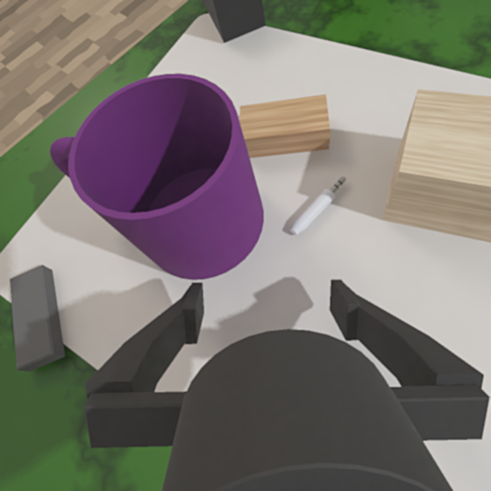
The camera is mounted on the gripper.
Using the camera on my hand, how far up or down is the block near (36, 319) from where I point? Answer in centimetres.
2.6 cm down
Are you pointing at the plug near (316, 208) closely enough that the miss is under 3 cm?
No
how do i move the hand so it points straight at the mug near (164, 166), left/right and up/down
Answer in centimetres.
6.2 cm to the left; 6.0 cm up
Should the arm shift up or down, in the image from its camera, to be aimed at the block near (444, 167)?
Up
how far is the hand from the block near (286, 126) at the finger tips
Answer in centimetres.
11.1 cm
In the robot's wrist image, does the tool tip move up or down to aim at the surface at (380, 96)?
Up
